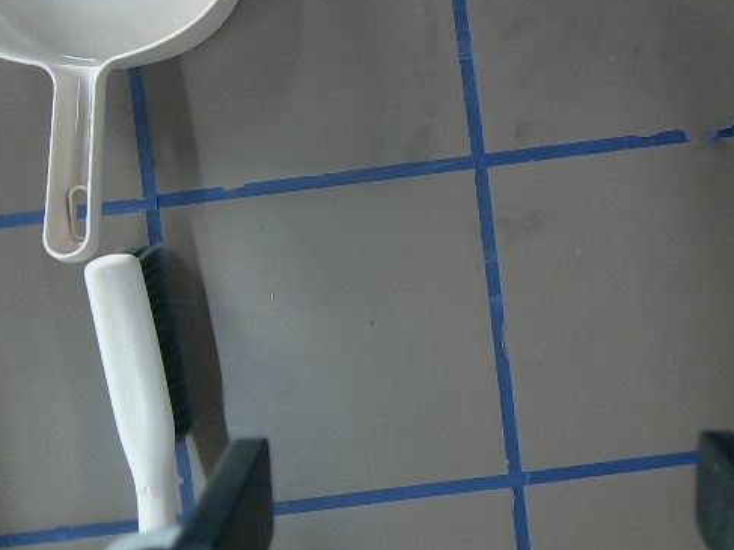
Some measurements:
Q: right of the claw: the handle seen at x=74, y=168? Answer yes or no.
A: No
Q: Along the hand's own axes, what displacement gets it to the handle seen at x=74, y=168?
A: 0.248 m to the left, 0.049 m up and 0.309 m forward
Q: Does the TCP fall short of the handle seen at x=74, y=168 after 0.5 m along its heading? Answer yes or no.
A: No
